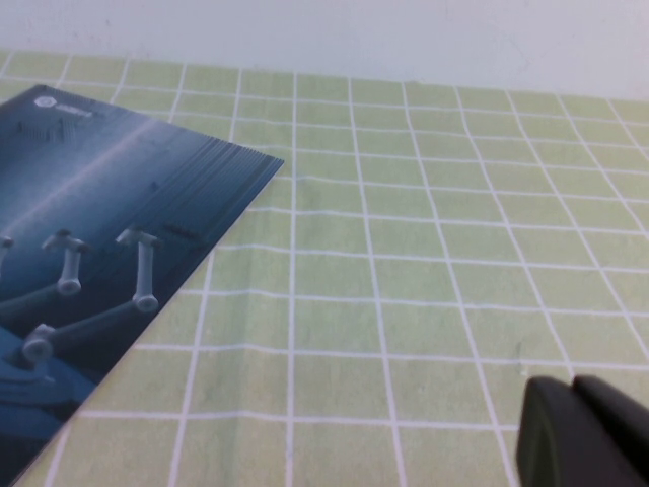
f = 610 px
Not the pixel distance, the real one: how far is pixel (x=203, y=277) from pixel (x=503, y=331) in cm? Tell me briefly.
The distance from pixel (x=203, y=277) to pixel (x=503, y=331) is 16.8 cm.

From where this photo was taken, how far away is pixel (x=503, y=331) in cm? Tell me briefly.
From the lens, pixel (x=503, y=331) is about 33.4 cm away.

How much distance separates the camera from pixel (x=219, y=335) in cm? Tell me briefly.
The camera is separated from pixel (x=219, y=335) by 31.0 cm.

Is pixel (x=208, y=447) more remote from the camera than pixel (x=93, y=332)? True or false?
false

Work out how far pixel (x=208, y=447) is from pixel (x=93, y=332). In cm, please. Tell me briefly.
Pixel (x=208, y=447) and pixel (x=93, y=332) sit about 8.7 cm from each other.

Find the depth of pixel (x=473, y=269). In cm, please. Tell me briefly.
From the lens, pixel (x=473, y=269) is about 37.2 cm away.

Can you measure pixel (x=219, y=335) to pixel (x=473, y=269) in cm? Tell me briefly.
As the crow flies, pixel (x=219, y=335) to pixel (x=473, y=269) is 16.0 cm.

